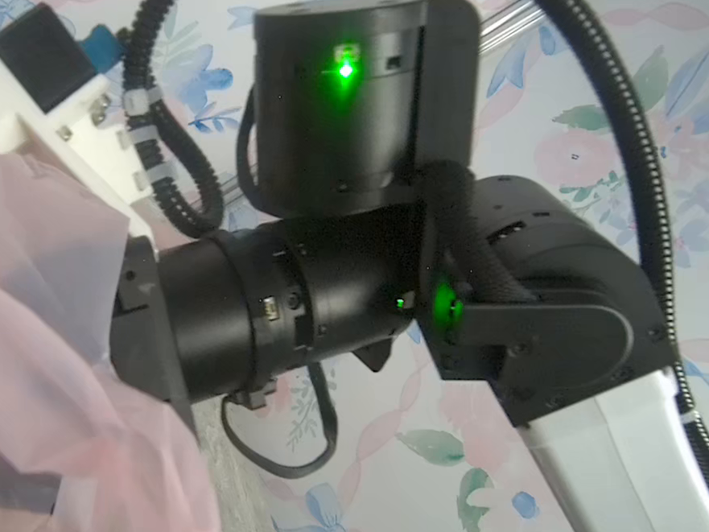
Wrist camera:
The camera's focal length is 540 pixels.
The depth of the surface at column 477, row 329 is 194 mm.
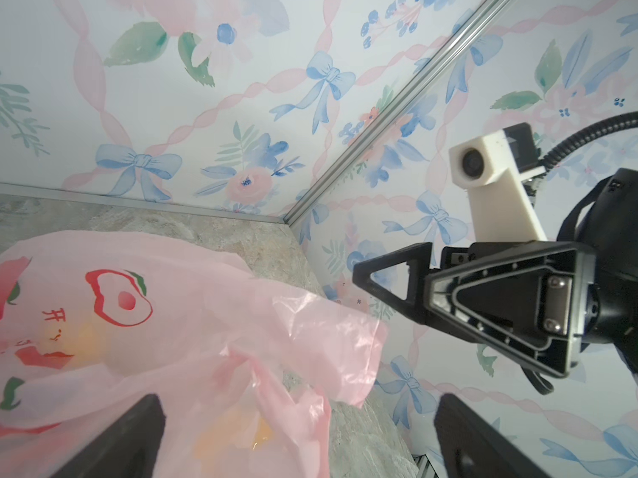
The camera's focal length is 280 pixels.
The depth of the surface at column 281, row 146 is 688 mm.
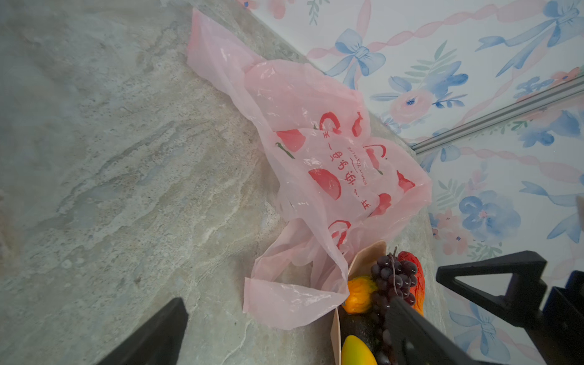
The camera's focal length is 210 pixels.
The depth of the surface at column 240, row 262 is 256 mm.
